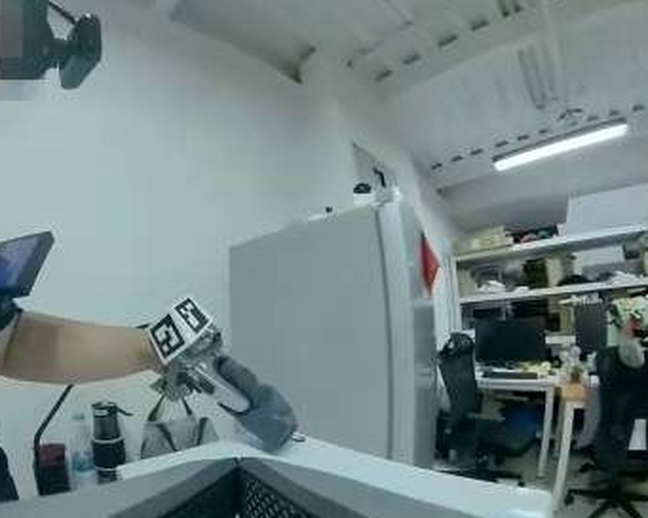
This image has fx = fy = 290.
How far does the camera sit from the point at <257, 167>? -> 1.31 m.
Which one is closer up, the point at <379, 118> or the point at <120, 221>? -> The point at <120, 221>.
distance from the point at <257, 167> to the point at <407, 251>? -> 0.89 m.
Can you tell if the point at <407, 251> is closer to the camera than the point at <352, 92>? Reply YES or NO. -> YES.
How far does the camera sit from the point at <360, 101>? -> 1.80 m.
The point at <500, 420> is less than 0.7 m from camera, true? Reply YES or NO. -> NO.
